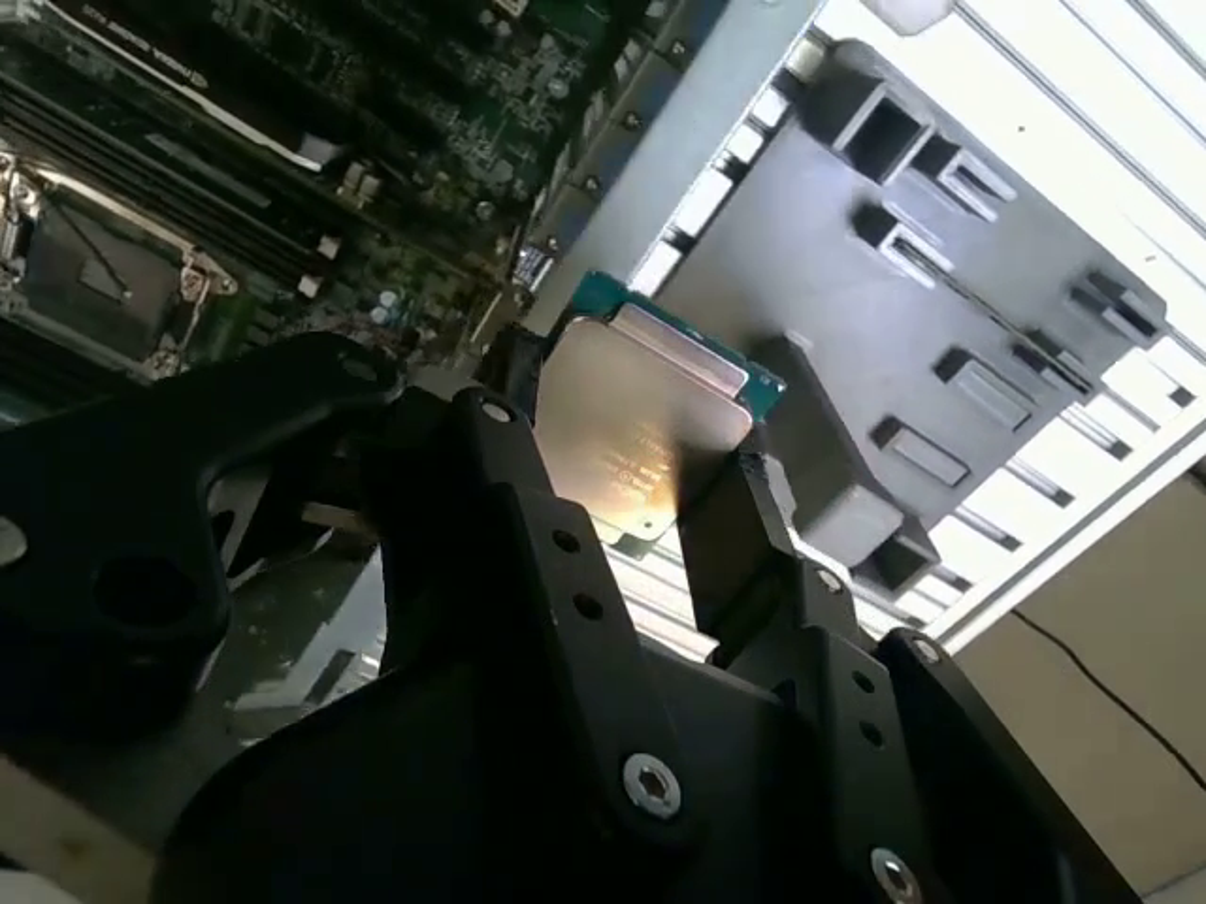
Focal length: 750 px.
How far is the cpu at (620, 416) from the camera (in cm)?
14.7
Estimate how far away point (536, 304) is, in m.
0.185
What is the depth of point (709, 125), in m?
0.163
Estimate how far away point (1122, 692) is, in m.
1.718
